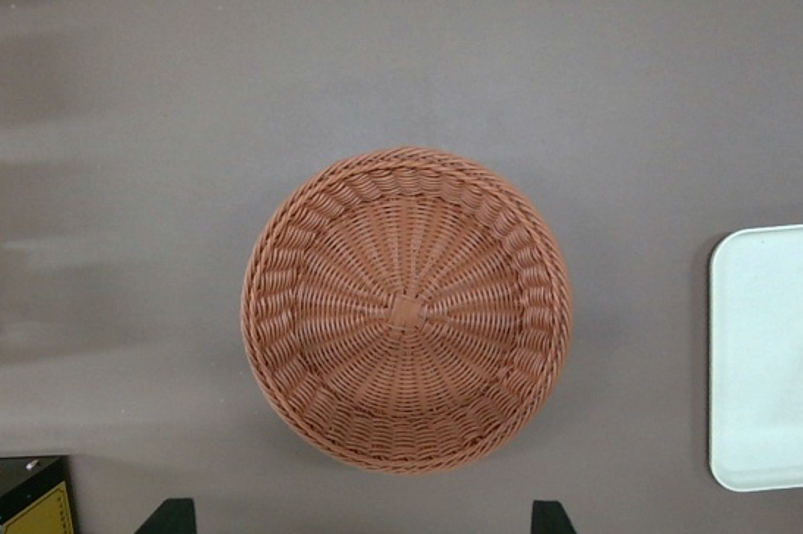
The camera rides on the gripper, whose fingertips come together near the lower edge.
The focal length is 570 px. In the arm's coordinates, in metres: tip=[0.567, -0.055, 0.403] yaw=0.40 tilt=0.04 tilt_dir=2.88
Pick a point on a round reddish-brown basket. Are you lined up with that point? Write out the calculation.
Round reddish-brown basket: pixel (408, 307)
Spot straight below the gripper: (407, 322)
Offset right in the image ≈ 0.002 m
Offset up in the image ≈ 0.014 m
Image right, in the arm's axes = (cos(yaw), sin(yaw)) = (cos(0.40), sin(0.40)) = (0.921, 0.389)
Image up, in the arm's axes = (-sin(yaw), cos(yaw)) = (-0.389, 0.921)
Move = offset right · image right + offset up · image up = 0.002 · (0.921, 0.389) + 0.014 · (-0.389, 0.921) = (-0.004, 0.014) m
Goal = tip + move = (0.567, -0.055) + (-0.004, 0.014) = (0.563, -0.041) m
Distance to move = √((-0.004)² + 0.014²) = 0.015 m
Lined up (within 0.02 m)? 0.015 < 0.02, so yes
